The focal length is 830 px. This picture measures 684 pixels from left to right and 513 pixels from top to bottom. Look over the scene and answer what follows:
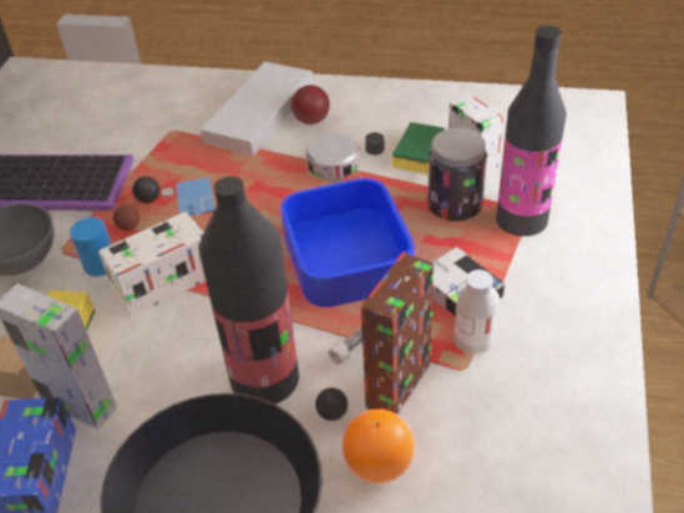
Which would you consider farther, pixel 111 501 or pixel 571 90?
pixel 571 90

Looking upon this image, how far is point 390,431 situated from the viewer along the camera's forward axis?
892 mm

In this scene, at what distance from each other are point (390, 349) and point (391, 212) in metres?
0.329

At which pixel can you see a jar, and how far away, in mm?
(456,174), 1165 mm

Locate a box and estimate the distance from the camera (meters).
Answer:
(26,463), 0.889 meters

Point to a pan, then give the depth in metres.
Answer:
(191, 503), 0.916 metres

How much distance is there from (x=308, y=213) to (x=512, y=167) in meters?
0.304

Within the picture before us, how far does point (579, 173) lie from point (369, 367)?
0.554 meters

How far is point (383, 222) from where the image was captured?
1235 mm

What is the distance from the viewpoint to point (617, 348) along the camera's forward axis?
3.451 ft

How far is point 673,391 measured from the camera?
206.6 cm

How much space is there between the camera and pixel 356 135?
4.608 feet

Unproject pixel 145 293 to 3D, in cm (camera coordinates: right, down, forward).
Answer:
(-26.5, 4.9, 111.5)

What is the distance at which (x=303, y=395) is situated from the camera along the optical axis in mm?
1021

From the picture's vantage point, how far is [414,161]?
1310 millimetres

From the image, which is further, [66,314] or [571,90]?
[571,90]

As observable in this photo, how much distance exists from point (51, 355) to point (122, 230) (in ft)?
1.214

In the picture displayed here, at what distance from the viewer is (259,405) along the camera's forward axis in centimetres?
96.5

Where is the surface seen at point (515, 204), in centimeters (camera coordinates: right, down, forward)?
(24.0, -7.1, 116.8)

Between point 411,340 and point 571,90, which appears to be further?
point 571,90

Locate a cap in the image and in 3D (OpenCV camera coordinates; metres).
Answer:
(374, 143), at (0.052, -0.180, 1.345)
